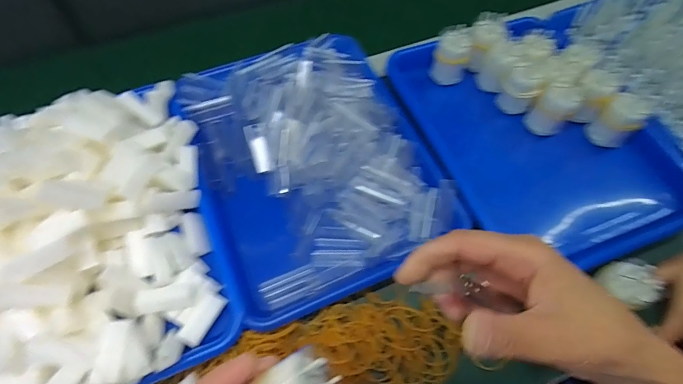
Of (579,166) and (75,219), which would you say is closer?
(75,219)

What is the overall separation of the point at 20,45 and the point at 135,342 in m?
0.86

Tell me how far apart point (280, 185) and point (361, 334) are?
172 mm

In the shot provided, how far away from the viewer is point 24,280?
29.6cm

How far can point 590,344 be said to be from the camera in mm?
185

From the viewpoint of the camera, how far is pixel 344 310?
0.35 metres

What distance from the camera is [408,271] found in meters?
0.22

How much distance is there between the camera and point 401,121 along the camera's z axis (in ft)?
1.43

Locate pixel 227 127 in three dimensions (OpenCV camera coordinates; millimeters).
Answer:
(-136, -77, 448)

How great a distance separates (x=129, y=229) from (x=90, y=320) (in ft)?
0.28

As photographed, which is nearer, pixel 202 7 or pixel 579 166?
pixel 579 166

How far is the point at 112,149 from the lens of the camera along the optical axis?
36.4 cm

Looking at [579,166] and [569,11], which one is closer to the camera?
[579,166]

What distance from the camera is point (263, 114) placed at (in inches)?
17.21

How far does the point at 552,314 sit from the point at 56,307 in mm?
360

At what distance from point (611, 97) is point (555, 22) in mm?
173

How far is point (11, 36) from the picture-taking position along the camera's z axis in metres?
0.79

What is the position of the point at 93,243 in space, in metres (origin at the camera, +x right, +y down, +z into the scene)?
(-0.226, 0.047, 0.342)

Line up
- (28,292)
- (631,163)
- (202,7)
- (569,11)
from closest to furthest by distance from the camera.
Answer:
(28,292), (631,163), (569,11), (202,7)

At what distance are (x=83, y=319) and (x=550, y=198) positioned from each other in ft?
1.70

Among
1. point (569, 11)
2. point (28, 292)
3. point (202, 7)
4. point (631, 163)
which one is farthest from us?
point (202, 7)

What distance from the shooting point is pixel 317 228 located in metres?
0.39

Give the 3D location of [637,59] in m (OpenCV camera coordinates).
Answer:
(0.389, -0.175, 0.494)
